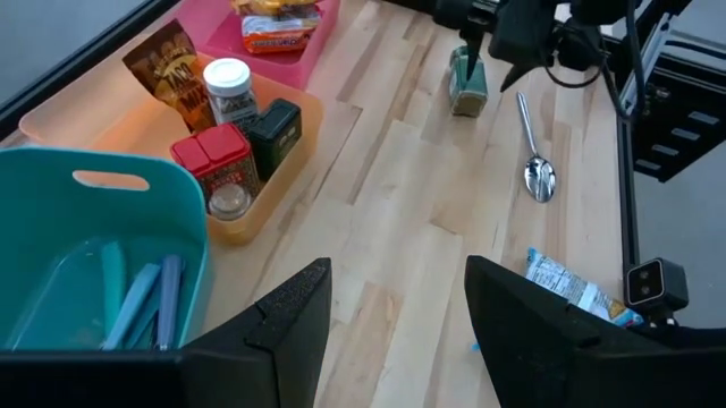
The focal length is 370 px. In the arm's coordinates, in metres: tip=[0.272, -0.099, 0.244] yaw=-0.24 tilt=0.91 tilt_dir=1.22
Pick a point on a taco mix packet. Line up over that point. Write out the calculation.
Taco mix packet: at (162, 61)
Where the gripper would land: (340, 378)
Gap right in the image ≈ -0.205 m
Gap up in the image ≈ 0.293 m
Image right, in the arm's axes = (cos(yaw), sin(yaw)) = (cos(-0.24), sin(-0.24)) = (0.971, -0.238)
Image up, in the arm's axes = (-sin(yaw), cos(yaw)) = (0.238, 0.971)
Move = gap right · image right + gap up · image up = -0.205 · (0.971, -0.238) + 0.293 · (0.238, 0.971) = (-0.129, 0.333) m
New position = tip + move = (0.272, -0.099) + (-0.129, 0.333) = (0.143, 0.234) m
Distance to move = √((-0.129)² + 0.333²) = 0.357 m
Lined up to begin with (within 0.02 m)? 0.357 ≥ 0.02, so no
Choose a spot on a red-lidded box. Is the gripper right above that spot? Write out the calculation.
Red-lidded box: at (212, 153)
Where the gripper would land: (340, 378)
Gap right in the image ≈ -0.132 m
Gap up in the image ≈ 0.181 m
Image right, in the arm's axes = (cos(yaw), sin(yaw)) = (cos(-0.24), sin(-0.24)) = (0.971, -0.238)
Image up, in the arm's axes = (-sin(yaw), cos(yaw)) = (0.238, 0.971)
Move = gap right · image right + gap up · image up = -0.132 · (0.971, -0.238) + 0.181 · (0.238, 0.971) = (-0.085, 0.207) m
New position = tip + move = (0.272, -0.099) + (-0.085, 0.207) = (0.187, 0.108) m
Distance to move = √((-0.085)² + 0.207²) = 0.224 m
Lined up (within 0.02 m)? 0.224 ≥ 0.02, so no
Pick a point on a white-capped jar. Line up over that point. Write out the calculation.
White-capped jar: at (228, 78)
Where the gripper would land: (340, 378)
Gap right in the image ≈ -0.127 m
Gap up in the image ≈ 0.257 m
Image right, in the arm's axes = (cos(yaw), sin(yaw)) = (cos(-0.24), sin(-0.24)) = (0.971, -0.238)
Image up, in the arm's axes = (-sin(yaw), cos(yaw)) = (0.238, 0.971)
Move = gap right · image right + gap up · image up = -0.127 · (0.971, -0.238) + 0.257 · (0.238, 0.971) = (-0.062, 0.280) m
New position = tip + move = (0.272, -0.099) + (-0.062, 0.280) = (0.210, 0.181) m
Distance to move = √((-0.062)² + 0.280²) = 0.287 m
Lined up to begin with (within 0.02 m)? 0.287 ≥ 0.02, so no
